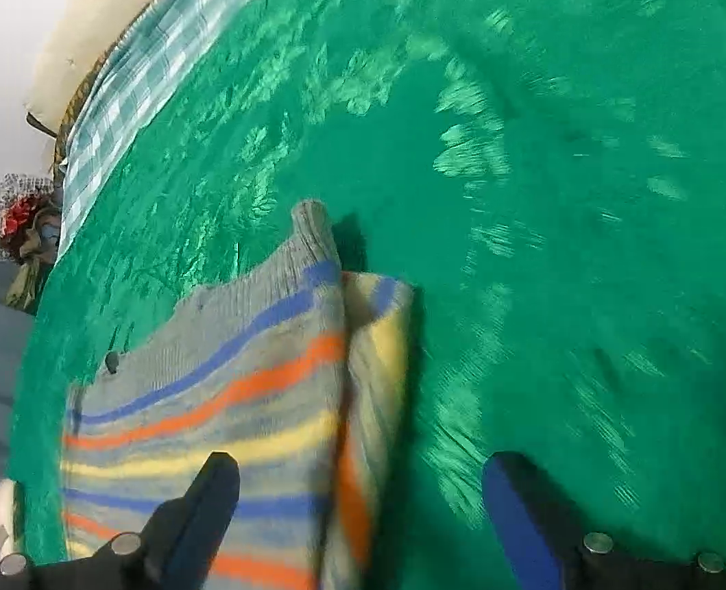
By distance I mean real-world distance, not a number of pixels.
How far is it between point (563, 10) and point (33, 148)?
94.86 inches

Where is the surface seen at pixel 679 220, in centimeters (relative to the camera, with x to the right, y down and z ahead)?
(8.5, -2.3, 8.9)

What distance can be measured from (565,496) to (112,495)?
33.1 centimetres

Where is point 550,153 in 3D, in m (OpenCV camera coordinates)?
(0.062, -0.048, 0.125)

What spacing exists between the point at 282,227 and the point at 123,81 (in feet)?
4.398

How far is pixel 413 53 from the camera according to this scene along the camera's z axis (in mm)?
205

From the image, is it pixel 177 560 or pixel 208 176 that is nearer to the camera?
pixel 177 560

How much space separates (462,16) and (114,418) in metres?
0.387

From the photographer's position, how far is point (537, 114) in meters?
0.133

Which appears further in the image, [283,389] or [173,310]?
[173,310]

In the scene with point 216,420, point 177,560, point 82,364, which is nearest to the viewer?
point 177,560

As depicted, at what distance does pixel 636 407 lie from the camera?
85mm

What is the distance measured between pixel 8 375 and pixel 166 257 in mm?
2006

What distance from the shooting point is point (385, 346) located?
0.140 metres

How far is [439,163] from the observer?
0.534 feet

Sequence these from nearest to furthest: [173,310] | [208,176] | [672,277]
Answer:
1. [672,277]
2. [173,310]
3. [208,176]

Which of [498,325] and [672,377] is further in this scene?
[498,325]

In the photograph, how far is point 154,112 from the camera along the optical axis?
869 mm

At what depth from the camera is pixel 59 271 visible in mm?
1048

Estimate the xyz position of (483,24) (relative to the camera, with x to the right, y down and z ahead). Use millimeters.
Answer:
(59, -135, 170)

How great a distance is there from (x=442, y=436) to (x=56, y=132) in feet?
6.901

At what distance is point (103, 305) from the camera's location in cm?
47.1

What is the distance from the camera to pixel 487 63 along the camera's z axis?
159 millimetres
